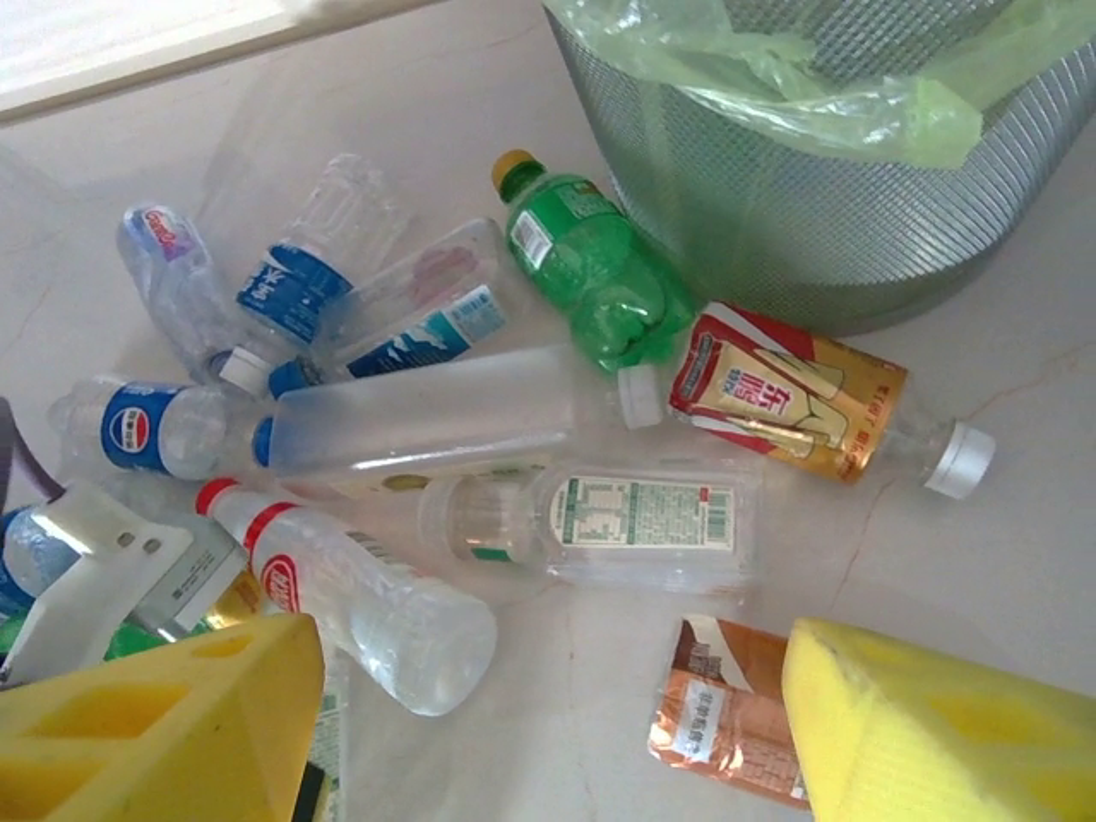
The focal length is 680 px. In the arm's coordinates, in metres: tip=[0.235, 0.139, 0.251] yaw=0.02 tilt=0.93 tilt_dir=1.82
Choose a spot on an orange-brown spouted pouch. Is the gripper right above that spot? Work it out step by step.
Orange-brown spouted pouch: pixel (733, 721)
Going straight down, the gripper lands at: (685, 692)
Error right in the picture ≈ 0.017 m
Error up in the picture ≈ -0.010 m
Picture right, in the arm's axes = (cos(yaw), sin(yaw)) = (cos(0.02), sin(0.02)) = (1.000, 0.020)
Picture up, in the arm's axes = (-sin(yaw), cos(yaw)) = (-0.020, 1.000)
Move = error right · picture right + error up · picture up = 0.017 · (1.000, 0.020) + (-0.010) · (-0.020, 1.000) = (0.017, -0.010) m
Goal = tip + move = (0.235, 0.139) + (0.017, -0.010) = (0.252, 0.129) m
Distance to move = √(0.017² + (-0.010)²) = 0.01972 m
Lined up (within 0.02 m)? 0.01972 < 0.02, so yes
